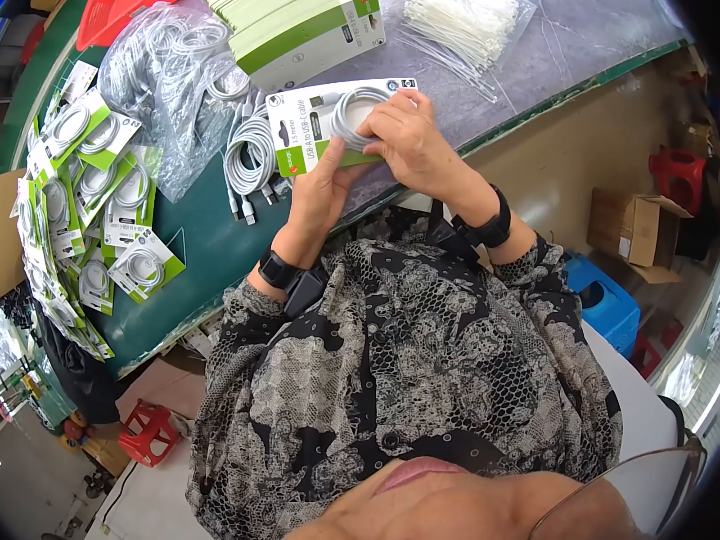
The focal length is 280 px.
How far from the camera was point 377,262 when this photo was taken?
0.310 metres

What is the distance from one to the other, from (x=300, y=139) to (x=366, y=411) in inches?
10.80

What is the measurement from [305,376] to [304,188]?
0.192 meters

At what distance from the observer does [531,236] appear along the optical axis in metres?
0.285

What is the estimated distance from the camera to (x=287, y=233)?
0.309 m

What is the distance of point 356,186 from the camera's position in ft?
1.176

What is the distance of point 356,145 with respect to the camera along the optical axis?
28.3 centimetres

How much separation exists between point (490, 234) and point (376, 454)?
243 millimetres

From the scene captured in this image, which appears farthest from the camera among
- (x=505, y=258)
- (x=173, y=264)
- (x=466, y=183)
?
(x=173, y=264)

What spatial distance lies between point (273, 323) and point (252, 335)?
31 mm

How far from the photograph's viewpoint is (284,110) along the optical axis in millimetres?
261

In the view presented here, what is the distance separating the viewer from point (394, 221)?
1.412 feet

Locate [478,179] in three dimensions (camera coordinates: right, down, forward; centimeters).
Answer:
(12.8, -9.5, 26.4)

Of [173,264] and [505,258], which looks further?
[173,264]

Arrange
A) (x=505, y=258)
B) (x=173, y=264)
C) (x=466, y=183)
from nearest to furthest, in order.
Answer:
1. (x=466, y=183)
2. (x=505, y=258)
3. (x=173, y=264)

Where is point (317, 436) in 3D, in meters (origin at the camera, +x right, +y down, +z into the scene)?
(-0.028, 0.120, 0.170)

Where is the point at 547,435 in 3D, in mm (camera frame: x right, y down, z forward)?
(141, 121, 140)

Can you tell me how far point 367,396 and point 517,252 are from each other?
232 mm

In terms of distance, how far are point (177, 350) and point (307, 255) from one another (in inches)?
37.05

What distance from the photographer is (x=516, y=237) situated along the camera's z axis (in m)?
0.279

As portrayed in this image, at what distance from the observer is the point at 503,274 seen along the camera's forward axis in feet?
1.056
